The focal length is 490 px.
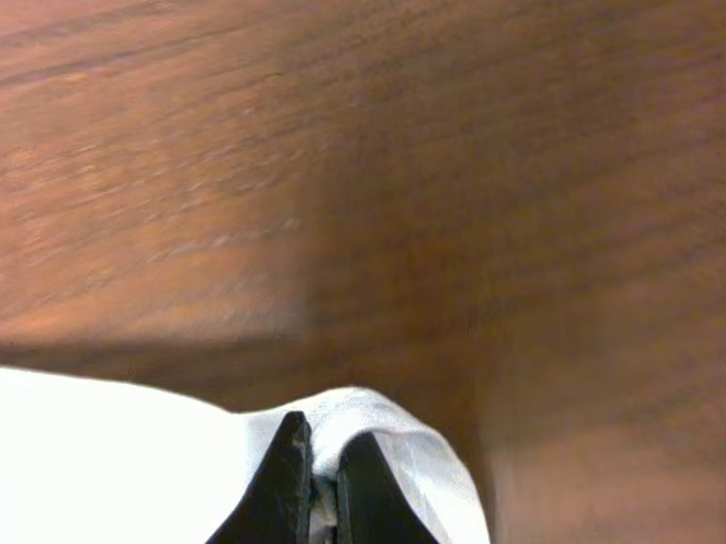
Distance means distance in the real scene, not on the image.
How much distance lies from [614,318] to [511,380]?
0.025 meters

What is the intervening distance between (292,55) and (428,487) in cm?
10.2

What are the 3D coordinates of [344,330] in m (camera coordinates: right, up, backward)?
(-0.005, -0.013, -0.113)

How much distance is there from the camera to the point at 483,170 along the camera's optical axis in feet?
0.352

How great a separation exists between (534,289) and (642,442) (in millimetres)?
39

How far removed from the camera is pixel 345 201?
0.363 feet

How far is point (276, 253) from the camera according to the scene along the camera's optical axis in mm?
113

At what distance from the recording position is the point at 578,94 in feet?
0.343

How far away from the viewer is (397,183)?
10.9 centimetres

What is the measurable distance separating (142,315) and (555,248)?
0.317ft

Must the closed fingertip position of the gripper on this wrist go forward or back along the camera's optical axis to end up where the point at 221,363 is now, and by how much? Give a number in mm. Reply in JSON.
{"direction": "forward", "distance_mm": 21}

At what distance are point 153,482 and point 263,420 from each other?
0.108 ft

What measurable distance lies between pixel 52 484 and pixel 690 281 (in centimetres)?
15.6

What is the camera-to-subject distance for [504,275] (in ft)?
0.356

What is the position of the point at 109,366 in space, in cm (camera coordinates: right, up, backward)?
(-6.4, -2.4, -11.9)

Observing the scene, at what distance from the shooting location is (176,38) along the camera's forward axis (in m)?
0.112

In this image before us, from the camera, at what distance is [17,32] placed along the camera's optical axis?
0.378ft

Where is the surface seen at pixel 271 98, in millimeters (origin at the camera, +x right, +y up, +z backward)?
(-21, 40, -110)

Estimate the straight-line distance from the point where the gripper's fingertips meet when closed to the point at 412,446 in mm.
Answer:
25

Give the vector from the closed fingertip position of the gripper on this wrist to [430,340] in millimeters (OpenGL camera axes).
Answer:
(22, 19, -16)

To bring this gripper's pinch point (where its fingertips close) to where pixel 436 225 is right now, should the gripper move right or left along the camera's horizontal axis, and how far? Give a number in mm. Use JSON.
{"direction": "right", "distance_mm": 23}

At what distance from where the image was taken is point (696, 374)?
10.6cm
